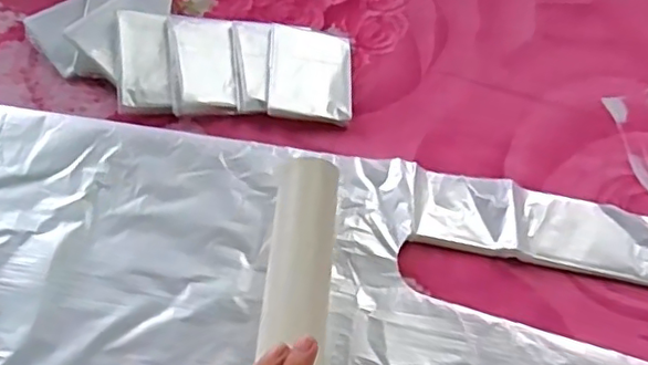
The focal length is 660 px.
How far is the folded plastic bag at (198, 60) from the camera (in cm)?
50.5
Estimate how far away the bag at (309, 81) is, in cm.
51.5
